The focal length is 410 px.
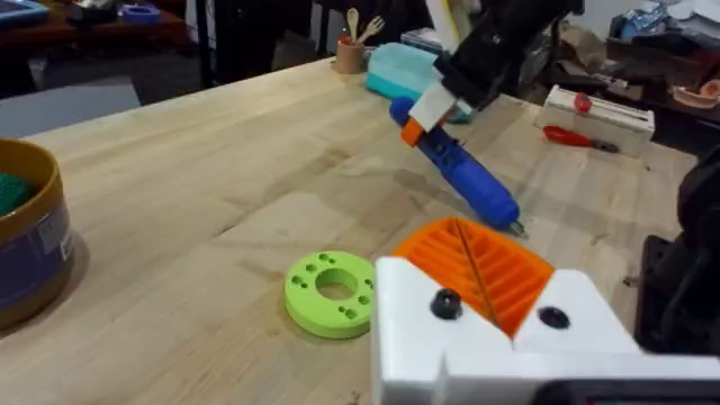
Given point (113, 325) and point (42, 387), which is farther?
point (113, 325)

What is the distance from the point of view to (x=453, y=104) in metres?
0.454

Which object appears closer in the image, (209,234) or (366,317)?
(366,317)

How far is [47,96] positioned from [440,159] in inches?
60.24

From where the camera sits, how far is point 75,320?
32.0 centimetres

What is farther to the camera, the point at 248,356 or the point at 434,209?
the point at 434,209

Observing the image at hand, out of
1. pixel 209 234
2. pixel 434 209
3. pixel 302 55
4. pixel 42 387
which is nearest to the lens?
pixel 42 387

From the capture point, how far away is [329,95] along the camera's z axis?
77.7 cm

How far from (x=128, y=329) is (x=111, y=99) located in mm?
1424

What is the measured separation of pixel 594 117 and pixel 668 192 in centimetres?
17.6

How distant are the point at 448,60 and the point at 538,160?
298mm

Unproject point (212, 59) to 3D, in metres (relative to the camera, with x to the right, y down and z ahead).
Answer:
(-0.745, -0.760, 2.111)

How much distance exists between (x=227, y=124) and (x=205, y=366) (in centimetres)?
41.2

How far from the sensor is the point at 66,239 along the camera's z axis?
0.329 m

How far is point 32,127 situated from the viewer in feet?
4.091

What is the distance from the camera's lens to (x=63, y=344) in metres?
0.302

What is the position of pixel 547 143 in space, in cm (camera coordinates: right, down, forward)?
(33.1, -11.0, 71.2)

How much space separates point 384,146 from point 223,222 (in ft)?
0.927

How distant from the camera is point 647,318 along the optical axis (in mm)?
382

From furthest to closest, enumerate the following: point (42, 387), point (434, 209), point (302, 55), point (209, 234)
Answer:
point (302, 55) → point (434, 209) → point (209, 234) → point (42, 387)

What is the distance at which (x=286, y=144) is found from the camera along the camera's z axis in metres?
0.594

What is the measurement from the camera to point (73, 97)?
1.442 metres

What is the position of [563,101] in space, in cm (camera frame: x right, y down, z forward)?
(37.5, -19.1, 74.5)
